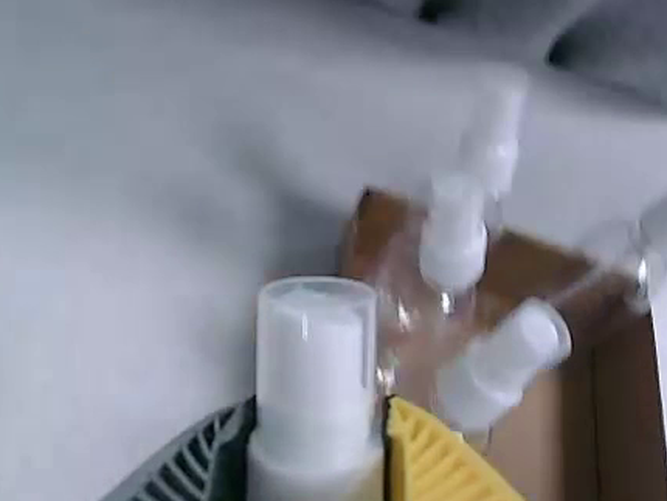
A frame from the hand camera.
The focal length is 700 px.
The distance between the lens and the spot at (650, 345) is 31.9 centimeters.
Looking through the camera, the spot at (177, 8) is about 40.9 centimeters away.
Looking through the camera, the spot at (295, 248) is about 35.2 centimeters away.
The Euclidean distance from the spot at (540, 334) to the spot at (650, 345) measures 15.4 centimeters.
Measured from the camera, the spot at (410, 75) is 42.2 centimeters away.
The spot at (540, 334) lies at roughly 19.4 centimeters from the camera.
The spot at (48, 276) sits 31.8 centimeters from the camera.
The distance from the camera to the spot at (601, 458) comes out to 32.3 centimeters.
